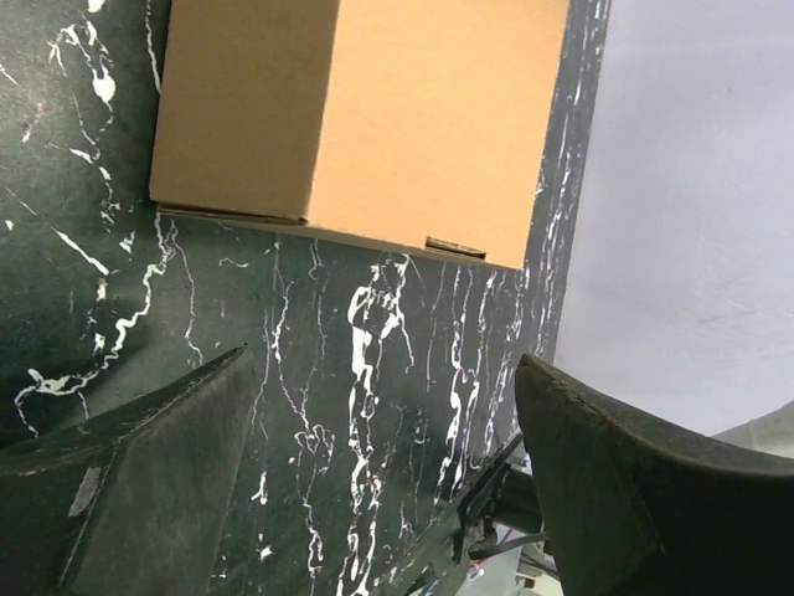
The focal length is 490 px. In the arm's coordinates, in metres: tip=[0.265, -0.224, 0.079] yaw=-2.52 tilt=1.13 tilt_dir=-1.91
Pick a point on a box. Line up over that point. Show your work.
Box: at (370, 123)
Going straight down, the gripper lands at: (233, 323)
Offset right in the picture: about -0.002 m
Offset up in the picture: about 0.069 m
Picture right, in the arm's axes = (cos(yaw), sin(yaw)) = (cos(-2.52), sin(-2.52)) = (-0.813, -0.582)
Picture up, in the arm's axes = (-sin(yaw), cos(yaw)) = (0.582, -0.813)
Move = offset right * picture right + offset up * picture up = -0.002 * (-0.813, -0.582) + 0.069 * (0.582, -0.813) = (0.042, -0.055) m
Target = tip + move = (0.265, -0.224) + (0.042, -0.055) = (0.307, -0.279) m
Length of the move = sqrt(0.042^2 + (-0.055)^2) = 0.069 m
Lined up to begin with (within 0.02 m)? 0.069 >= 0.02, so no
